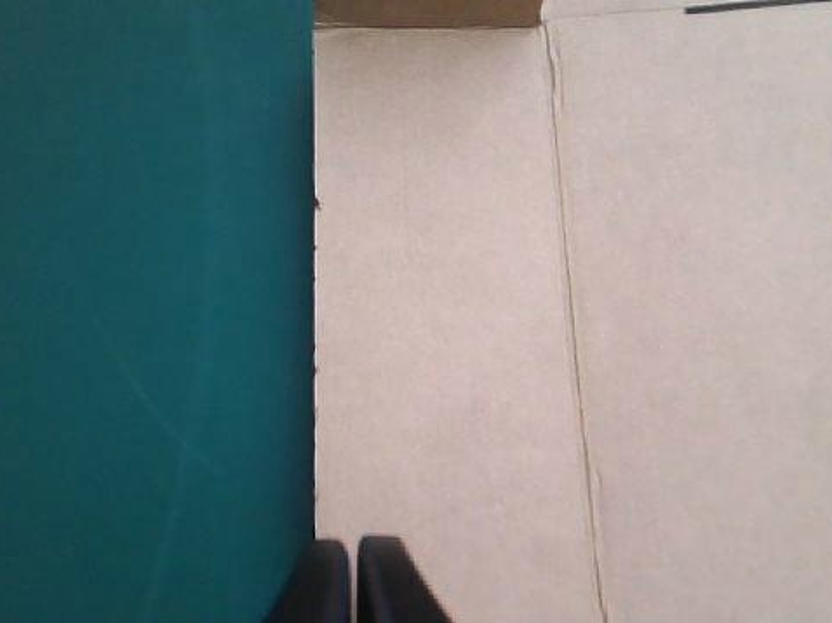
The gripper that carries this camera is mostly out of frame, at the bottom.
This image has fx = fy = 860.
- TCP to the brown cut-cardboard box at (615, 265) along tool axis (centimeters): 21.9
- the teal-green cover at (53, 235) separation from fingertips (centimeters): 28.6
- the brown cut-cardboard box at (615, 265) side relative to gripper (left/right): right
